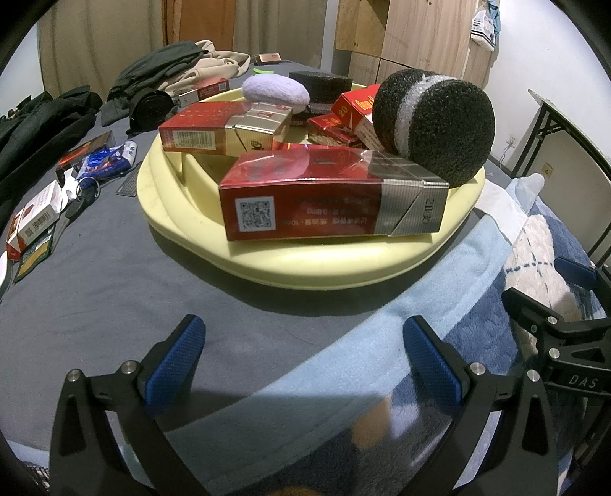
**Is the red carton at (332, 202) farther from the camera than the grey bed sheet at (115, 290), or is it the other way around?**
the grey bed sheet

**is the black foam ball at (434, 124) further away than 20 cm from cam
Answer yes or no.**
no

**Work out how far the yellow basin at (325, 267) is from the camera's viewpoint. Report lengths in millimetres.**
around 88 mm

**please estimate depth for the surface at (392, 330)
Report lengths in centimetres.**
around 10.0 cm

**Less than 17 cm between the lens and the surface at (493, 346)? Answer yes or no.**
yes

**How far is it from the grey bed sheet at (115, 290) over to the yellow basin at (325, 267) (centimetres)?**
around 12.5 cm

